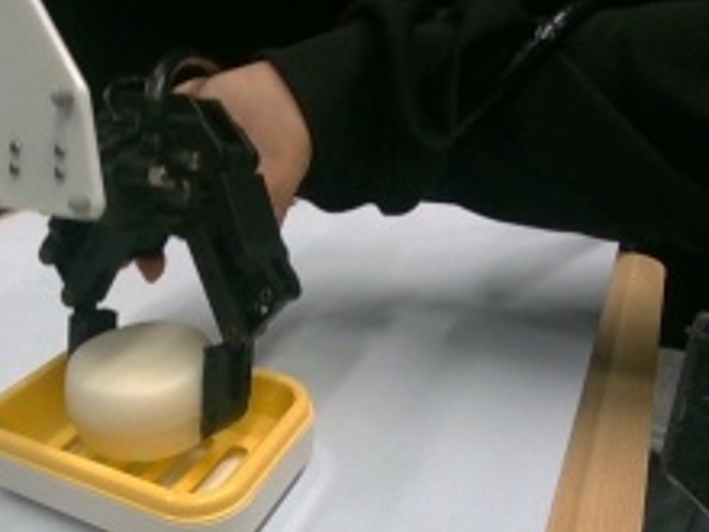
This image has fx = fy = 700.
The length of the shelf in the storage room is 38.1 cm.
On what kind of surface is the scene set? The scene is set on a flat, pale white surface with a wooden strip along one side.
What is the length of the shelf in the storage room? The shelf in the storage room is 38.1 cm long.
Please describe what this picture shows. A black gripper, with a person's hand and dark-sleeved arm behind it, holds a rounded off-white object at a yellow and white dish on a pale surface.
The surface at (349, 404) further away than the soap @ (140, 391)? yep
